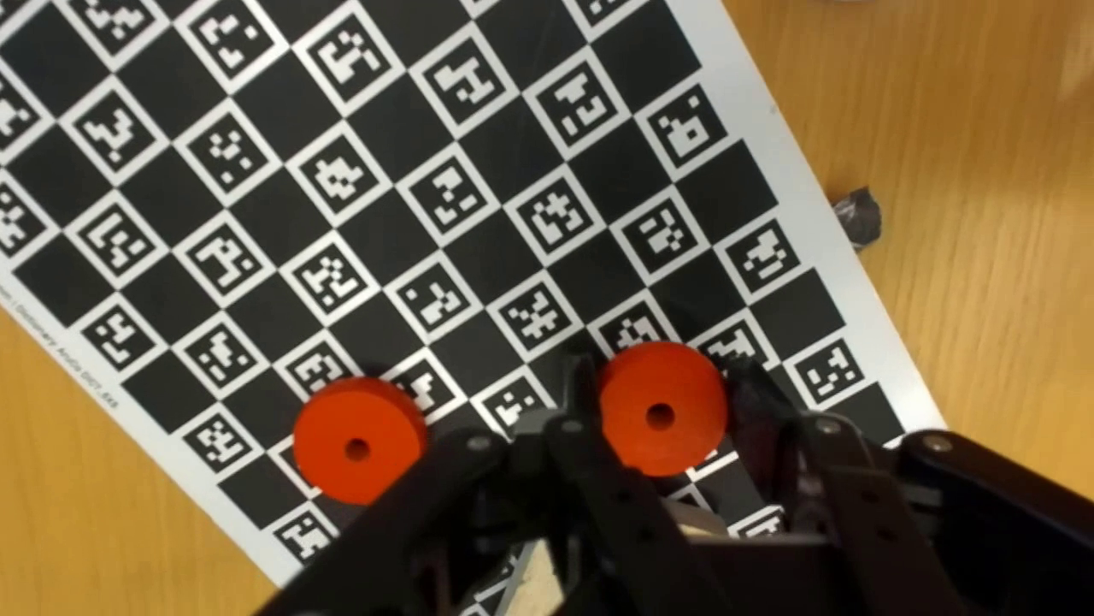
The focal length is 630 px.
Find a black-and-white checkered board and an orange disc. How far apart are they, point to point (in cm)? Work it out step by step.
Black-and-white checkered board: at (423, 193), depth ≈ 16.2 cm
Orange disc: at (359, 435), depth ≈ 17.2 cm
Difference across the image ≈ 6.7 cm
Depth difference = 17.2 - 16.2 = 1.0 cm
Distance = √(difference across the image² + depth difference²) = √(6.7² + 1.0²) = 6.8 cm
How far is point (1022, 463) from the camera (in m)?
0.213
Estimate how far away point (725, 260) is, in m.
0.168
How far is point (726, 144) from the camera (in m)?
0.158
